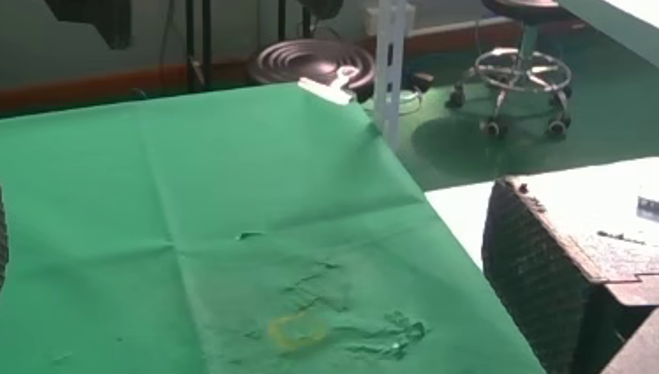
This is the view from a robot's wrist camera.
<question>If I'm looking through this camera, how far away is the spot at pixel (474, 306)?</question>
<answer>67.1cm.</answer>
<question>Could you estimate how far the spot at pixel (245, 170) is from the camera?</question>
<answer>82.7cm.</answer>
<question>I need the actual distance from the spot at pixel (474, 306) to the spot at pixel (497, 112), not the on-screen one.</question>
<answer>186.8cm.</answer>
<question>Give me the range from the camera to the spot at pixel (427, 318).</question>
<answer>66.0cm.</answer>
